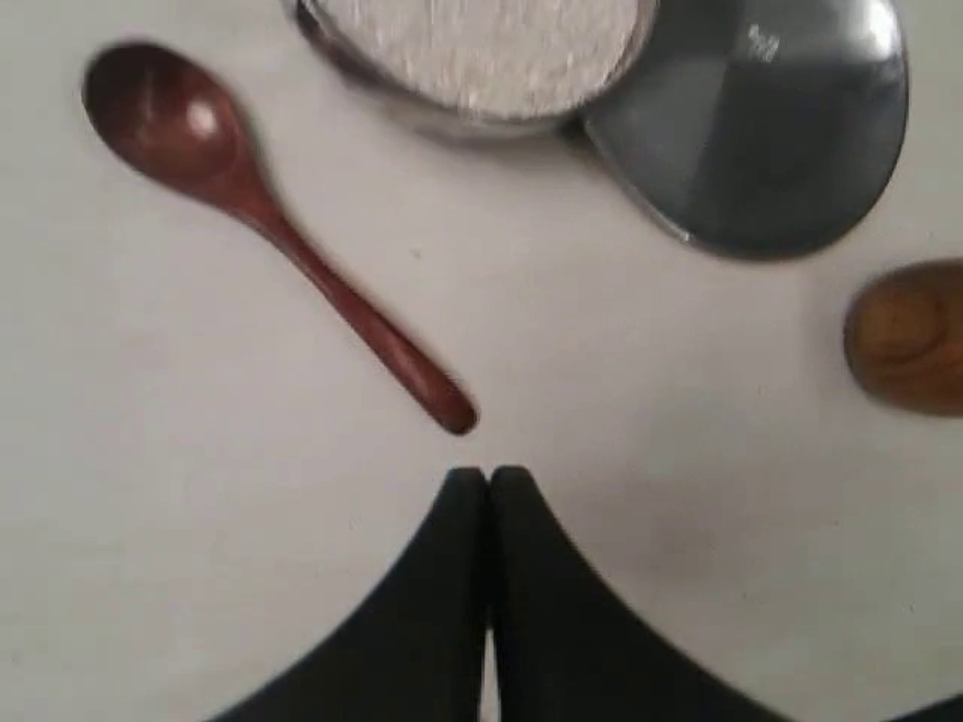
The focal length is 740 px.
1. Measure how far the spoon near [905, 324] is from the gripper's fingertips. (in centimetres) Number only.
28.4
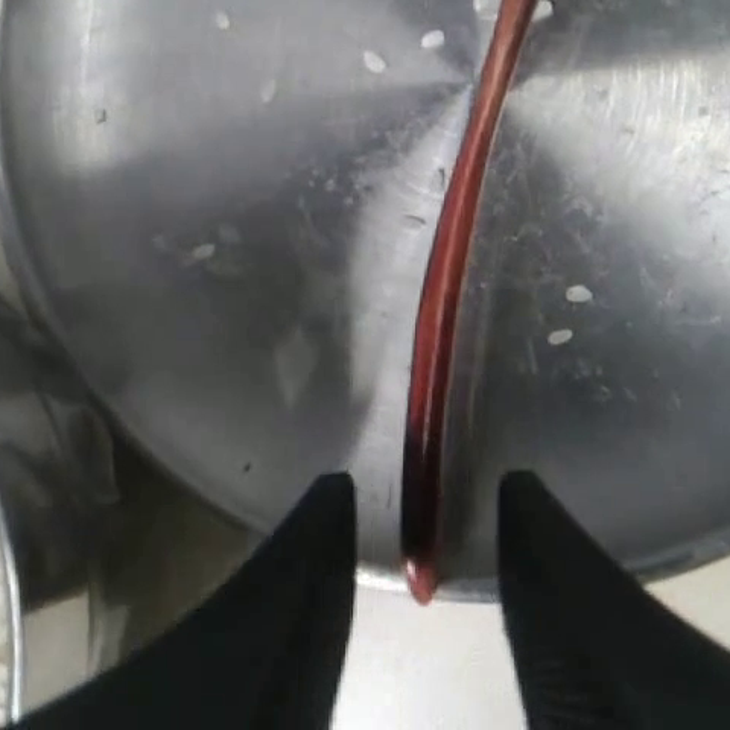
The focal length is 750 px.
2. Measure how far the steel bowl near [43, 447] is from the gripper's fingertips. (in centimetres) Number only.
6.0
